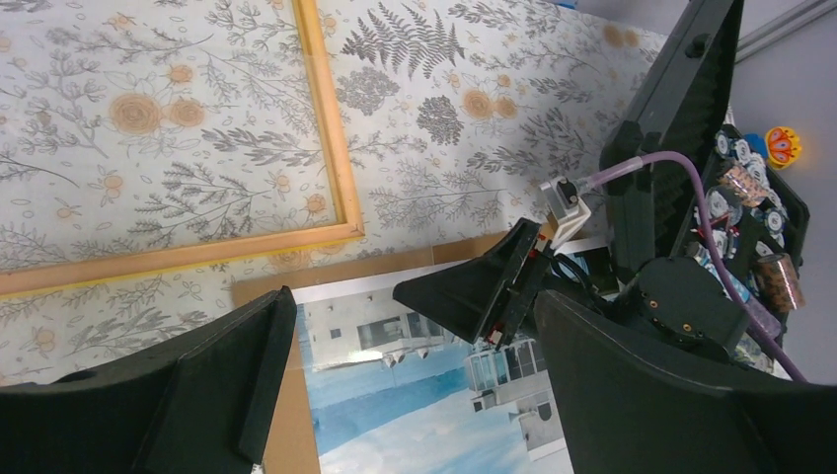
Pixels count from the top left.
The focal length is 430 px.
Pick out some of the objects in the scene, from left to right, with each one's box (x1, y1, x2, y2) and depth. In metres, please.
wooden frame: [0, 0, 364, 297]; 0.406 m
wooden frame: [231, 224, 607, 474]; 0.365 m
black plastic case: [600, 0, 743, 281]; 0.375 m
orange plastic toy: [765, 126, 802, 170]; 0.683 m

